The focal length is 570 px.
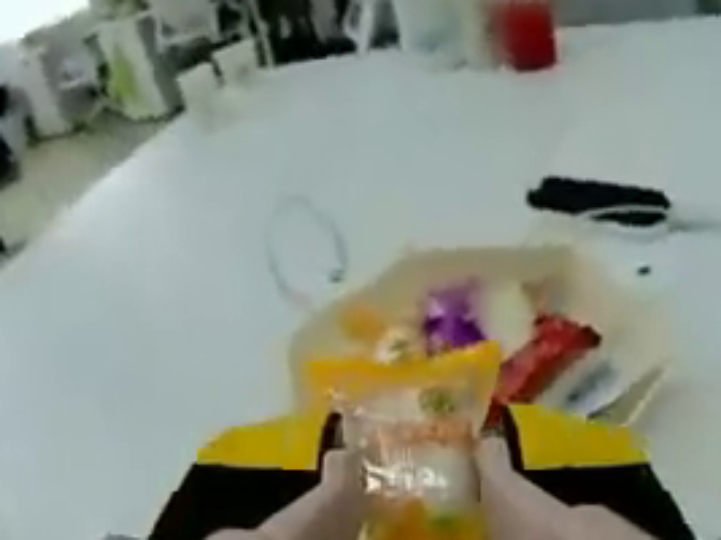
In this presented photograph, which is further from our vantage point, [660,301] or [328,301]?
[328,301]

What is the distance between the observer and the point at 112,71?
3.669 metres

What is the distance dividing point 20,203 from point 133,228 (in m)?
3.180

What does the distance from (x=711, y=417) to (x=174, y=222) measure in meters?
0.547

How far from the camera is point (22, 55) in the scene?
149.17 inches

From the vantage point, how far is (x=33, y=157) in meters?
3.959

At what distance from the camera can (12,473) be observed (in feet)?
1.167

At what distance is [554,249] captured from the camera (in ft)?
1.170

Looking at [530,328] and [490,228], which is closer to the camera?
[530,328]

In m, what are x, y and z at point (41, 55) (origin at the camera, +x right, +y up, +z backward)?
(-2.563, 1.523, -3.778)

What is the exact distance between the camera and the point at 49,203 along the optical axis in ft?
9.898

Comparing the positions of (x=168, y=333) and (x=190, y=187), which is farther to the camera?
(x=190, y=187)

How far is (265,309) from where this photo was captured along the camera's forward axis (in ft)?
1.473

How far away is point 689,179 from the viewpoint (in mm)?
416

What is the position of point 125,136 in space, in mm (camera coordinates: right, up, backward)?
(-1633, 845, -3634)

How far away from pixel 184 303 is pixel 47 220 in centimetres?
283.1

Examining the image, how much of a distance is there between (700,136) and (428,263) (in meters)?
0.302

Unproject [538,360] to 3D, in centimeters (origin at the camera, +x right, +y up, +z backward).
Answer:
(9.7, -5.3, -30.6)

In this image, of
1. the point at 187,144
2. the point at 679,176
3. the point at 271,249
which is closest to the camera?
the point at 679,176

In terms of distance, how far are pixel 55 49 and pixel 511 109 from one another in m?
4.440

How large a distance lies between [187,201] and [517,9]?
473 millimetres

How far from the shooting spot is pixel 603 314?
31.6 centimetres

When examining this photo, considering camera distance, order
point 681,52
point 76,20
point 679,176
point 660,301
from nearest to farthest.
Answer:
point 660,301, point 679,176, point 681,52, point 76,20
